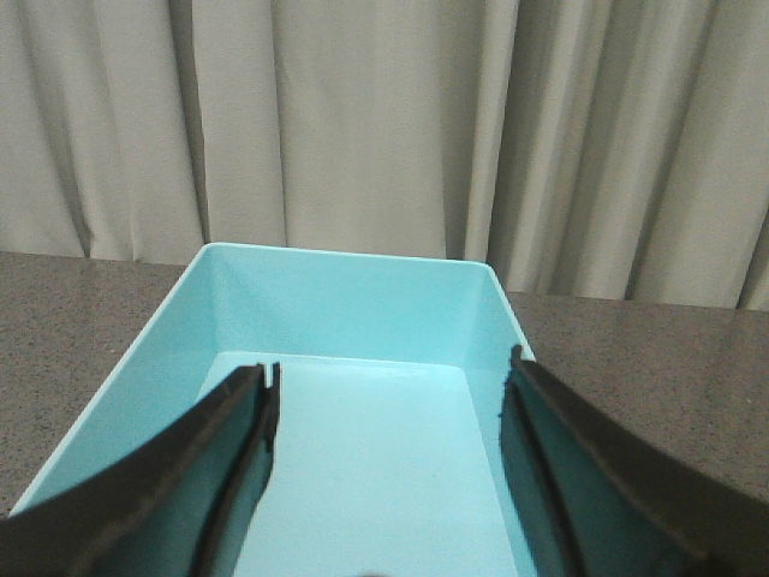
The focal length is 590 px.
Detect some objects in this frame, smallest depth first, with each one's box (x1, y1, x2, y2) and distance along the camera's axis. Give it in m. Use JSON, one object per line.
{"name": "light blue storage bin", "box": [16, 243, 536, 577], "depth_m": 0.412}
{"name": "beige curtain", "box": [0, 0, 769, 310], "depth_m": 0.671}

